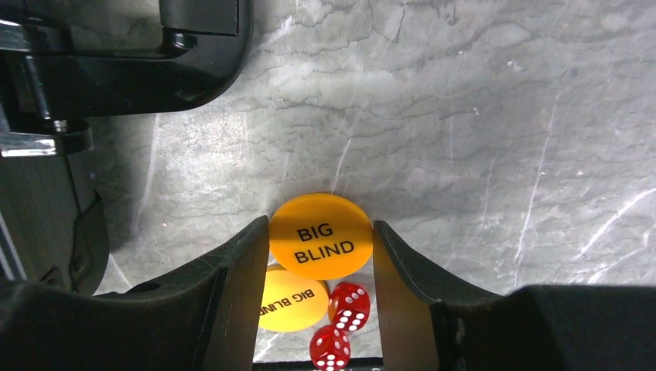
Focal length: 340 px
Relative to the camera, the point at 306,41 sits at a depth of 121 mm.
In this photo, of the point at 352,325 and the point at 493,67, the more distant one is the point at 352,325.
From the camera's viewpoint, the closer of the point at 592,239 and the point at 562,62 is the point at 562,62.
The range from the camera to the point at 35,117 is 89 mm.
